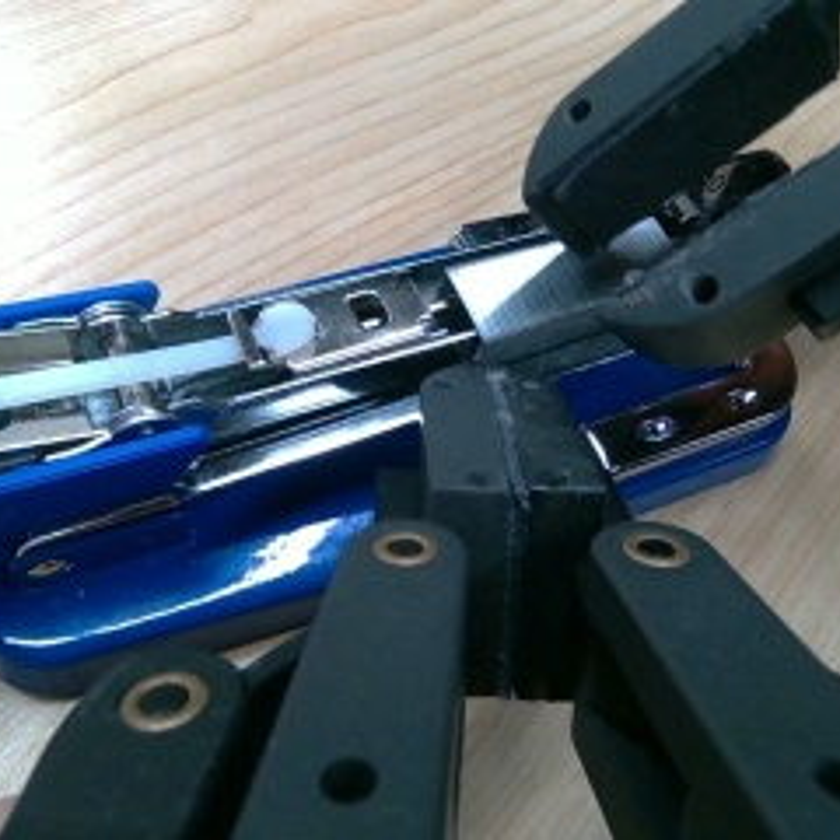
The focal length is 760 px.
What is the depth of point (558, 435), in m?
0.07
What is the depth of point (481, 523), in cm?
6.2
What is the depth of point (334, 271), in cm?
14.8
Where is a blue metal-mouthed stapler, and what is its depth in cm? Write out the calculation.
Position in the image: (152, 505)
Endpoints: (195, 311), (252, 636)
Span in pixels = sqrt((252 - 195)**2 + (636 - 311)**2) = 330 px
True span ~ 4.3 cm
Depth = focal length * true span / span in pixels = 760 * 4.3 / 330 = 9.9 cm
